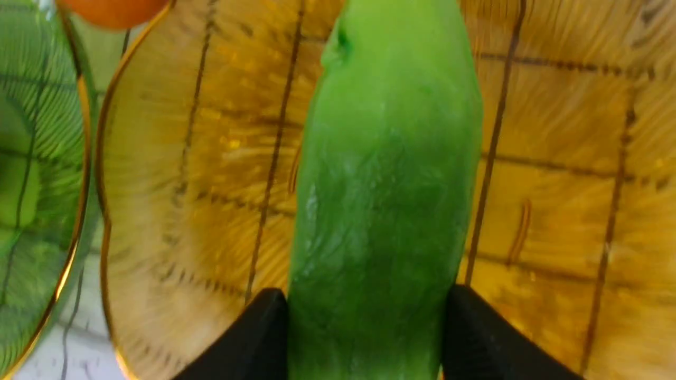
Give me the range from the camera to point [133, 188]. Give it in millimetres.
234 mm.

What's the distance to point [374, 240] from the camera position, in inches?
4.0 in.

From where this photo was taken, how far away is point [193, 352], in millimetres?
226 mm.

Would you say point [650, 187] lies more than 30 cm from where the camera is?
No.

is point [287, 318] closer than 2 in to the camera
No.

